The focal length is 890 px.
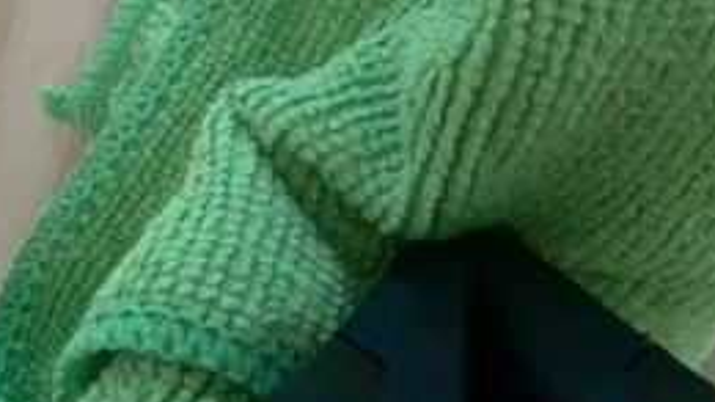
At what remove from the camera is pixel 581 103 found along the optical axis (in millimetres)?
86

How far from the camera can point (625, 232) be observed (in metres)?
0.094

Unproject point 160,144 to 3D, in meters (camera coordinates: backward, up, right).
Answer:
(-0.107, 0.007, -0.024)

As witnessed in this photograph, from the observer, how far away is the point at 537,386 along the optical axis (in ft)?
0.228

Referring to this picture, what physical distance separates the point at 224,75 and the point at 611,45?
4.6 centimetres

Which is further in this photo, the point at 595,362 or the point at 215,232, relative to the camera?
the point at 215,232

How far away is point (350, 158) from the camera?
0.091 m

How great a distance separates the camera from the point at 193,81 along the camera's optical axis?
0.349ft

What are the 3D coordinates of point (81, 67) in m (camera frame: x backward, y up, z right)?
(-0.108, 0.016, -0.034)

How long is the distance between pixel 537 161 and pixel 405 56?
0.017 metres

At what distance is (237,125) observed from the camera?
0.097m

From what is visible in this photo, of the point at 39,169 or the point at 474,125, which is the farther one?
the point at 39,169

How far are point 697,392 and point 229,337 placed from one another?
0.043 meters

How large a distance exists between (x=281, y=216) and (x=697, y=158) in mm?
43

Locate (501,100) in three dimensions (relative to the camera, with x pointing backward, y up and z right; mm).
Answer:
(-85, 10, 14)

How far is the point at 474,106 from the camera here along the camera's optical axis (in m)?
0.086

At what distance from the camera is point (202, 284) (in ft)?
0.292

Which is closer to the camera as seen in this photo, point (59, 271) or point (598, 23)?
point (598, 23)

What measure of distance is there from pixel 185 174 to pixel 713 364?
63 mm

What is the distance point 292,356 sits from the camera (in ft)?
0.289

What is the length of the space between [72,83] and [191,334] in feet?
0.126
